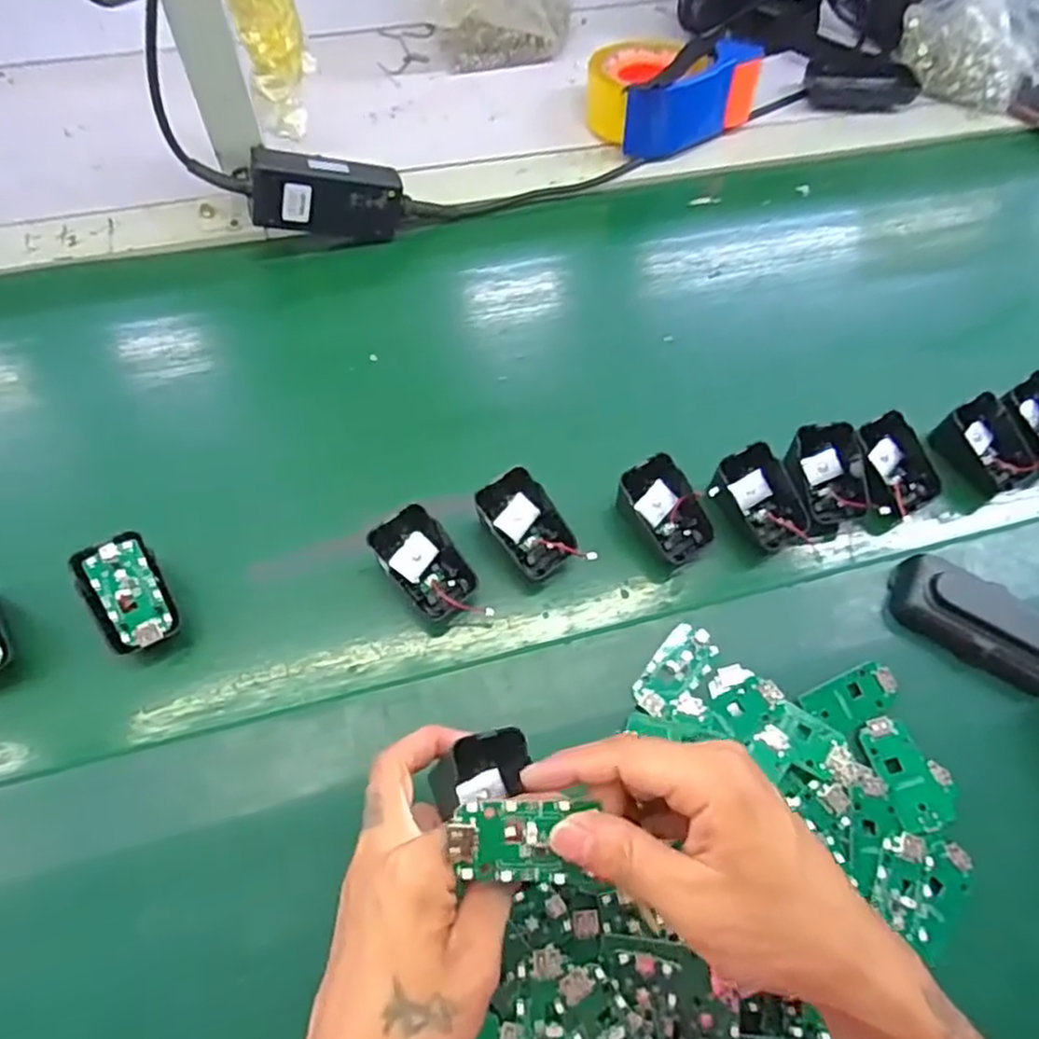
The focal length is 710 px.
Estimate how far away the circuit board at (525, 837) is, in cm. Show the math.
Edge pixels: (455, 811), (595, 810)
True size: about 5.6 cm
Size in pixels = sqrt((595 - 455)^2 + (811 - 810)^2) = 140 px
Distance from the camera = focal length * true size / size in pixels = 710 * 5.6 / 140 = 28.4 cm
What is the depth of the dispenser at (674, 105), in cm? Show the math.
Edge pixels: (586, 102), (755, 94)
True size: about 15.9 cm
Size in pixels = sqrt((755 - 586)^2 + (102 - 94)^2) = 169 px
Distance from the camera = focal length * true size / size in pixels = 710 * 15.9 / 169 = 66.8 cm
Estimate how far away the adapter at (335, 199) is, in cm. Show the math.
Edge pixels: (250, 186), (403, 209)
True size: about 12.3 cm
Size in pixels = sqrt((403 - 250)^2 + (209 - 186)^2) = 155 px
Distance from the camera = focal length * true size / size in pixels = 710 * 12.3 / 155 = 56.3 cm
